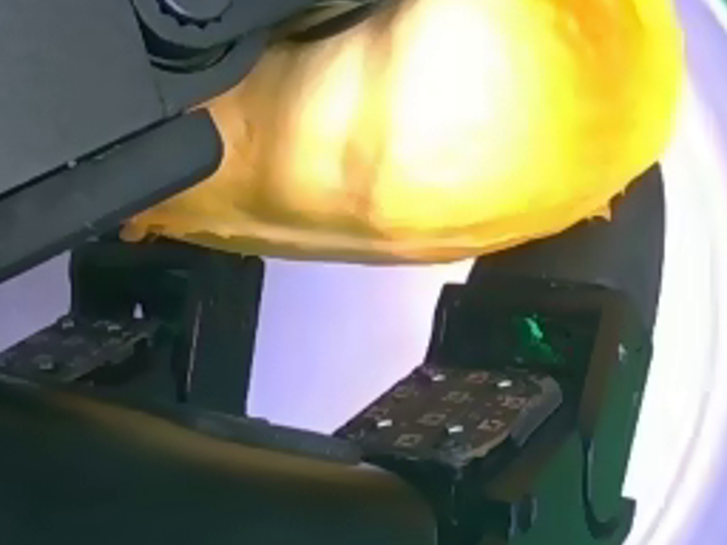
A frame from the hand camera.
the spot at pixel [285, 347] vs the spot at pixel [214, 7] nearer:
spot at pixel [214, 7]
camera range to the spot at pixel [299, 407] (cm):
22.8
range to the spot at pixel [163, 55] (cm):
11.0
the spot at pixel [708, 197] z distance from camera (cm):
25.7
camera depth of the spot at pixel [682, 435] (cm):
25.5
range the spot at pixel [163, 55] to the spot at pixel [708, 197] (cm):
17.8
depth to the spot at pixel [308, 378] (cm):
22.9
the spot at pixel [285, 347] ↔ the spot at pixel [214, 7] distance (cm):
12.4
